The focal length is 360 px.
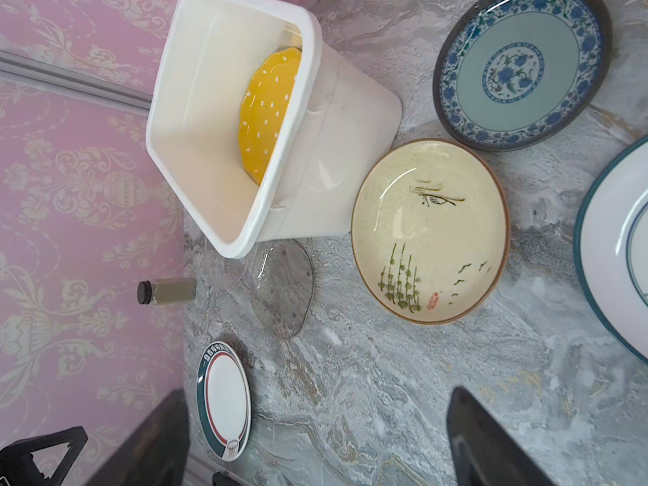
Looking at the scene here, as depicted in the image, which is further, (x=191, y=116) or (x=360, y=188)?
(x=191, y=116)

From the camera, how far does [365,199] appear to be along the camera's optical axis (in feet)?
1.406

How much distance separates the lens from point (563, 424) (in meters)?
0.319

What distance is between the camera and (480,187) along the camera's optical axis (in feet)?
1.140

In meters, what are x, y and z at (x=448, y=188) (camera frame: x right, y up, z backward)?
(0.130, 0.055, -0.378)

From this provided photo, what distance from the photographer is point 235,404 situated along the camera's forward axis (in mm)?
655

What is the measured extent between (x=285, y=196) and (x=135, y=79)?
2.167ft

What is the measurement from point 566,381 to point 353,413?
0.247 metres

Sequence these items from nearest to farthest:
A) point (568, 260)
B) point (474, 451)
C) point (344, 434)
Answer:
point (474, 451)
point (568, 260)
point (344, 434)

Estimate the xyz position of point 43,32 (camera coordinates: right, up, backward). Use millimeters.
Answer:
(-513, 361, -607)

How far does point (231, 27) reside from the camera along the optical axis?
500 mm

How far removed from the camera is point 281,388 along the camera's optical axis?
57.5 cm

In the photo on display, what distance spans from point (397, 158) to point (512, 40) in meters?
0.152

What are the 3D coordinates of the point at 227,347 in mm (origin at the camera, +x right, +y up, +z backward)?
(-175, -172, -661)

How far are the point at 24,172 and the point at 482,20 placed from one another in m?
0.831

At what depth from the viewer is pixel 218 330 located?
71.0 centimetres

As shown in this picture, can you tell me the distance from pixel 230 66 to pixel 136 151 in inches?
16.92

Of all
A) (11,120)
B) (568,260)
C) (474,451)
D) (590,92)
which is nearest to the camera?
(474,451)

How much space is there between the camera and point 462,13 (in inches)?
14.64

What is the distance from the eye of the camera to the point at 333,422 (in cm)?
49.7

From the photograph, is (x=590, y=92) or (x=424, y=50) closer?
(x=590, y=92)

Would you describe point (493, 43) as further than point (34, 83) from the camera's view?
No

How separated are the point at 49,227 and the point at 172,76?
17.25 inches
